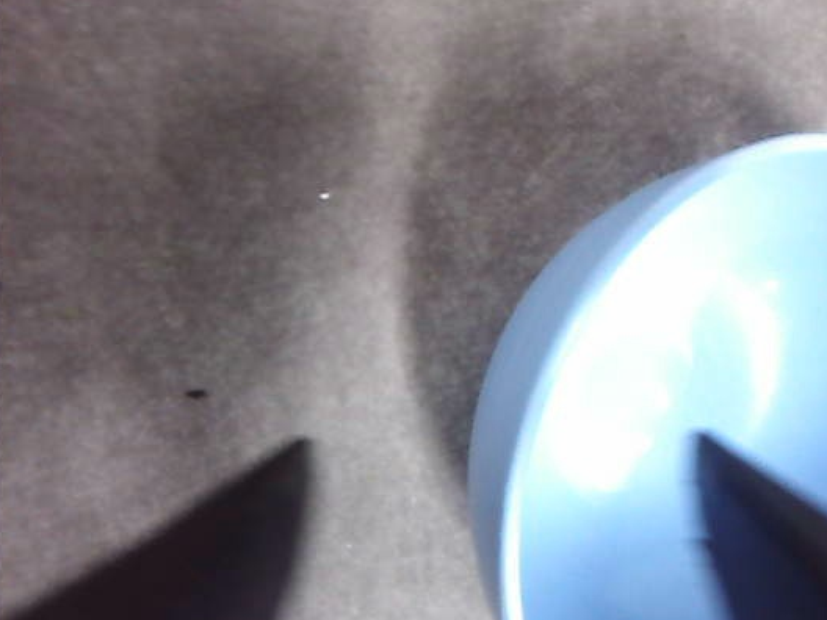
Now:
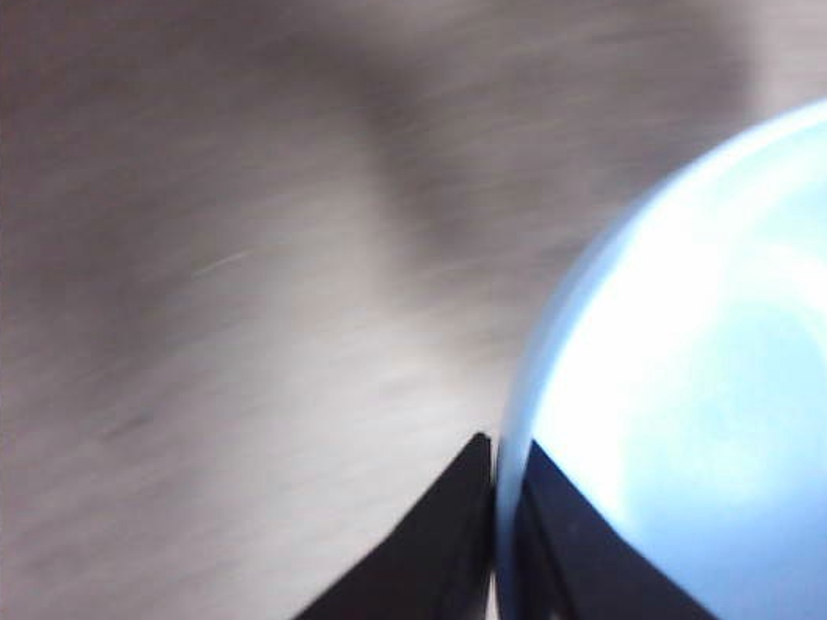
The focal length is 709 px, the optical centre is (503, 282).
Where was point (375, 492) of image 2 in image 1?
hidden
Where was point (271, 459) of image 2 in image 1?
[374, 446]
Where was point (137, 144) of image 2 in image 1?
[257, 31]
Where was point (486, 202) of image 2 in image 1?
[636, 157]
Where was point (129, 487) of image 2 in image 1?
[201, 471]
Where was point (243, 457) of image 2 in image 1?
[342, 442]
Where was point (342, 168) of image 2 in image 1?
[488, 94]
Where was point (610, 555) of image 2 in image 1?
on the gripper
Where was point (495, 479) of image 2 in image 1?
on the gripper
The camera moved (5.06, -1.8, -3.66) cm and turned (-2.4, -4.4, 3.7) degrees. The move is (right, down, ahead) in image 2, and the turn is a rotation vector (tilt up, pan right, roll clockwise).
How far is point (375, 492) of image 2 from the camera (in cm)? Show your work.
In image 1: hidden, so can't triangulate
Depth ≈ 21.2 cm
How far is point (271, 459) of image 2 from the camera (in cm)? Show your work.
In image 1: (374, 446)
Lens distortion: small
Corrected for the turn = (374, 446) rotated by (2.4, 4.4, -3.7) degrees = (440, 420)
Shift in x = 440 − 271 = 169 px
Pixels from centre = 440 − 503 = -63 px
Depth = (focal length × move right − pixels from centre × move ahead) ÷ shift = (709 × 5.06 − (-63) × (-3.66)) ÷ 169 = (3587.54 − 230.58) ÷ 169 = 3356.96 ÷ 169 = 19.9 cm
